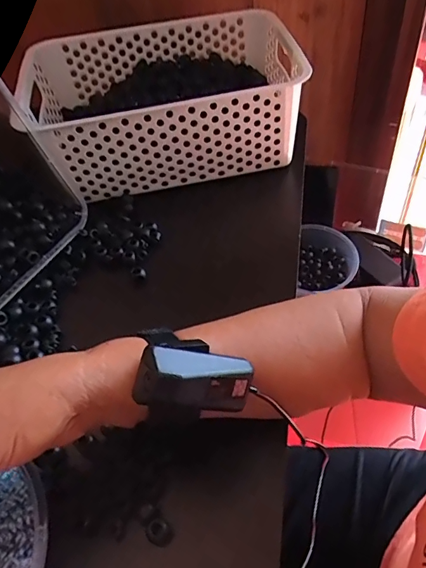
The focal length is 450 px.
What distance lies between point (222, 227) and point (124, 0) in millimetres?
314

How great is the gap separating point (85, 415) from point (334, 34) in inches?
24.57

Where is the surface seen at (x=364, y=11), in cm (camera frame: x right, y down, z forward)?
(22.0, -39.6, 63.3)

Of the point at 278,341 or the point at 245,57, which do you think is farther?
the point at 245,57

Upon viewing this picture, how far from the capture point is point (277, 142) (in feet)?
1.64

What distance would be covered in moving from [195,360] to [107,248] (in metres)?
0.25

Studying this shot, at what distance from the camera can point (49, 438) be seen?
25.4cm

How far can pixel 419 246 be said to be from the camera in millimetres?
785

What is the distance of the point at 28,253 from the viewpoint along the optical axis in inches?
17.47

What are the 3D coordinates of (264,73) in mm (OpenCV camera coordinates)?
(70, -282, 592)

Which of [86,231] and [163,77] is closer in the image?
[86,231]

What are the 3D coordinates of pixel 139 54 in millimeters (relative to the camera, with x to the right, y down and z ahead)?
(-93, -294, 579)

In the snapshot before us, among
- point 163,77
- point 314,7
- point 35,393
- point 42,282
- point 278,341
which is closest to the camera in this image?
point 35,393

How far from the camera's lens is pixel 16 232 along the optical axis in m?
0.46

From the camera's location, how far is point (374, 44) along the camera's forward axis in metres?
0.66

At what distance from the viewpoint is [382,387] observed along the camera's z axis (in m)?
0.33

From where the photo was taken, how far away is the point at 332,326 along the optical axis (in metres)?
0.31

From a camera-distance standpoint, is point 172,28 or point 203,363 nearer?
point 203,363

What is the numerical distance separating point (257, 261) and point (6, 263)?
30.6cm

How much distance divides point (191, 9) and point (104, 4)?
11.3 cm

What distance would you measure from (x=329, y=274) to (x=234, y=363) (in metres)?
0.48

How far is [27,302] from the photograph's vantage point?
0.43 m

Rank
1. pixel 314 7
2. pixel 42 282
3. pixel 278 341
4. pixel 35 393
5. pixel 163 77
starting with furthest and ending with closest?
pixel 314 7 → pixel 163 77 → pixel 42 282 → pixel 278 341 → pixel 35 393
